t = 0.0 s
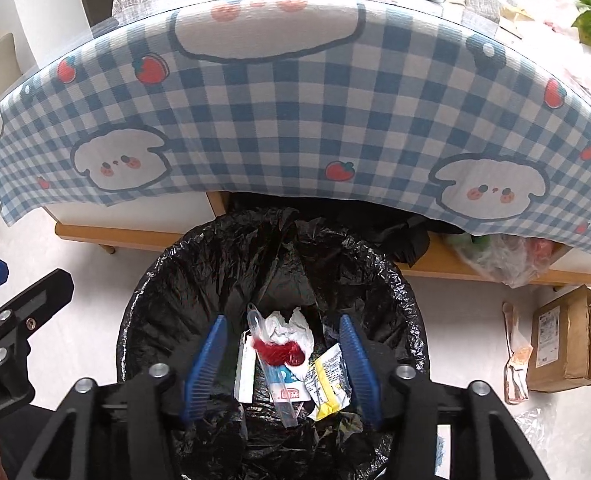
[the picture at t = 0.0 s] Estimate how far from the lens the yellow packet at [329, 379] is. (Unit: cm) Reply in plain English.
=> 32.7 centimeters, roughly.
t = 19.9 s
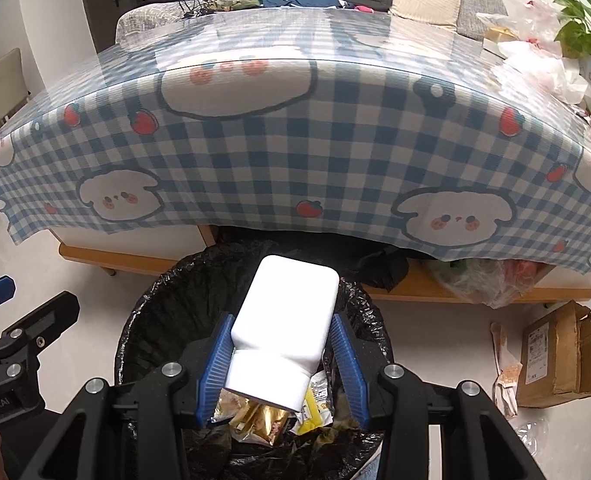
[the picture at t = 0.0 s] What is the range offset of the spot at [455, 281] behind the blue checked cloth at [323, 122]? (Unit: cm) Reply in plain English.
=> Around 33.5 centimeters, I think.
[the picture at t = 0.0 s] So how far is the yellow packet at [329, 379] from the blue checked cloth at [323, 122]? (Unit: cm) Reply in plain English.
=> Close to 31.4 centimeters.
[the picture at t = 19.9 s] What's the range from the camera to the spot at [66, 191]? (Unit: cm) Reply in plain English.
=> Close to 22.5 centimeters.
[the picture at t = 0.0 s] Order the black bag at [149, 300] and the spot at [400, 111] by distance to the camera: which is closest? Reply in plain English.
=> Pretty sure it's the spot at [400, 111].
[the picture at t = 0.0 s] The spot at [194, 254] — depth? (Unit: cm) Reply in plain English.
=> Approximately 26.0 centimeters.
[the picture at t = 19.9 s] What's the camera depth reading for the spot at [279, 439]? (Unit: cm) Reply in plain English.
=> 30.8 centimeters or so.
